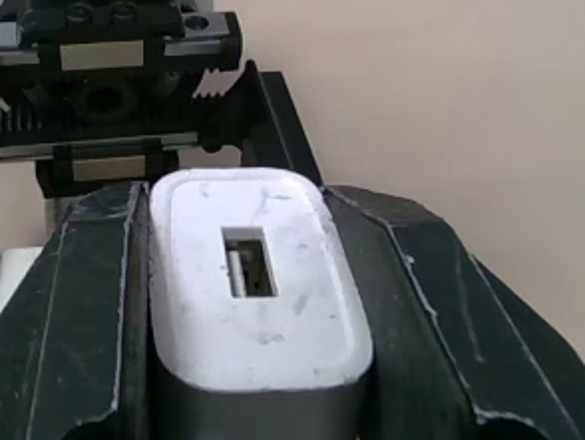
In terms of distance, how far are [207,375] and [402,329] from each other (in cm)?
1.8

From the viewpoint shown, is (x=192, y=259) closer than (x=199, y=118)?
Yes

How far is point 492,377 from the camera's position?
67 millimetres

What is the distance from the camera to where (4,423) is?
5.8 cm

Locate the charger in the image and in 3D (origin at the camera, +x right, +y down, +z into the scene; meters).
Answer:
[255,325], at (-0.004, 0.010, 0.080)

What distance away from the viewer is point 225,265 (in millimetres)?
87

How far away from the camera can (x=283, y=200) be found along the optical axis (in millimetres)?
96

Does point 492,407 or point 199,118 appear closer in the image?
point 492,407

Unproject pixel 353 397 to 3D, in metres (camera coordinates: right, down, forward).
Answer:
(0.005, 0.017, 0.079)

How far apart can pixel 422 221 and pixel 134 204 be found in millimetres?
31

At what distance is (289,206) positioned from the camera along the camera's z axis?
96 mm

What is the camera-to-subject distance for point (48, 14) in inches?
6.35

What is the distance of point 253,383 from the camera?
0.248 feet

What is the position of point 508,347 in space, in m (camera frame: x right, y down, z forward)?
(0.017, 0.010, 0.069)

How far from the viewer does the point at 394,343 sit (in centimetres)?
7.6

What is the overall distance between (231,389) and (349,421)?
1.3 centimetres

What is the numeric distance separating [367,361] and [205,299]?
0.67 inches
